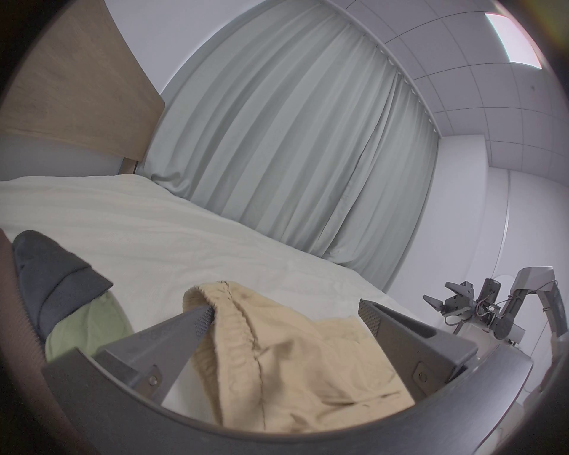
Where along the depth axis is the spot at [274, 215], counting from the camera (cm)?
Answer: 109.5 cm.
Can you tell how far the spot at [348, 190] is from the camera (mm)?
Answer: 1189 mm.
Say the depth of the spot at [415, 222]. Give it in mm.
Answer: 1626 mm.
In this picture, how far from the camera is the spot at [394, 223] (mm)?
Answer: 1487 mm.
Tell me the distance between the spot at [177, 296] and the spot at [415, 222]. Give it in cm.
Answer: 237.0 cm.
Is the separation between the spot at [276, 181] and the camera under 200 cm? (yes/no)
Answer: Yes.
